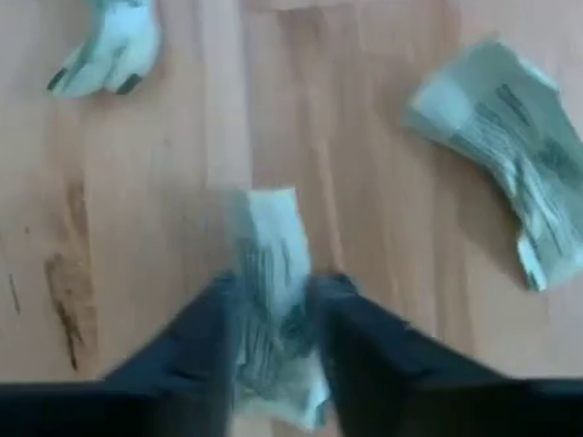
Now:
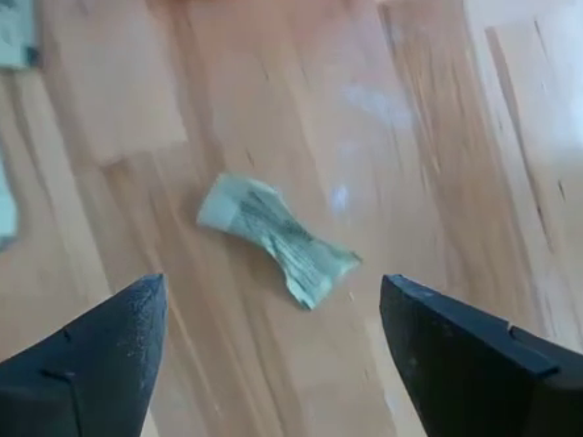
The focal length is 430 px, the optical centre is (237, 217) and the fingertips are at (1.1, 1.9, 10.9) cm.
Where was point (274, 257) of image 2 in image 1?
[511, 196]
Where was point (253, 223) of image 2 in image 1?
[494, 134]
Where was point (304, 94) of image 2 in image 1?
out of view
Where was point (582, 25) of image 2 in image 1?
out of view
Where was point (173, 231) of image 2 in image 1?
[358, 124]
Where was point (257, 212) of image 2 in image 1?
[499, 121]
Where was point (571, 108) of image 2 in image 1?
out of view
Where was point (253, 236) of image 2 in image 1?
[490, 153]
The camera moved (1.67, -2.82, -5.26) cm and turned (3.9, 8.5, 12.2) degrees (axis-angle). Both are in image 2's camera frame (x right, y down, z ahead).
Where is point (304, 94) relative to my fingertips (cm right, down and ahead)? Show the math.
Same point in image 1: out of view, so can't triangulate
Depth ≈ 16.8 cm
Right of the camera = (x − centre x) × depth ÷ focal length = (304 − 237) × 16.8 ÷ 430 = 2.6 cm
Down from the camera = (y − centre y) × depth ÷ focal length = (94 − 217) × 16.8 ÷ 430 = -4.8 cm
From the fingertips = (right, down, depth) − fingertips = (2.6, -4.8, 16.8) − (1.1, 1.9, 10.9) = (1.5, -6.7, 5.9) cm
If I closed now, would that point be between the fingertips? no
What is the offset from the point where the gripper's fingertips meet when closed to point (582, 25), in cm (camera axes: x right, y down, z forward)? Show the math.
Same point in image 1: out of view, so can't triangulate
Depth ≈ 18.5 cm
Right of the camera ≈ 15.0 cm
Down from the camera ≈ -8.4 cm
From the fingertips = (right, down, depth) − fingertips = (15.0, -8.4, 18.5) − (1.1, 1.9, 10.9) = (13.9, -10.3, 7.6) cm
If I closed now, would that point be between the fingertips? no
